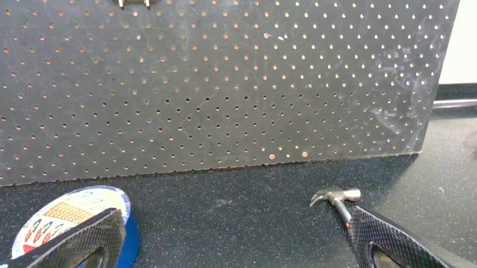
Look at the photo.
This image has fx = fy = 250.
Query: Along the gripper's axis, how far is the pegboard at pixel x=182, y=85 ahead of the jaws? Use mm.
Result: 226
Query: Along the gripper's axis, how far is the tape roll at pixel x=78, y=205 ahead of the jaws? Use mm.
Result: 104
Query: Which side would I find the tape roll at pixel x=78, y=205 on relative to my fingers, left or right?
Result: left
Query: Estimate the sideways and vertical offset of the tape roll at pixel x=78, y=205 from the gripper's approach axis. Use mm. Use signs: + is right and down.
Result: -160, 101
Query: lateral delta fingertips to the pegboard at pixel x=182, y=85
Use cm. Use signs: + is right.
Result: -7.3
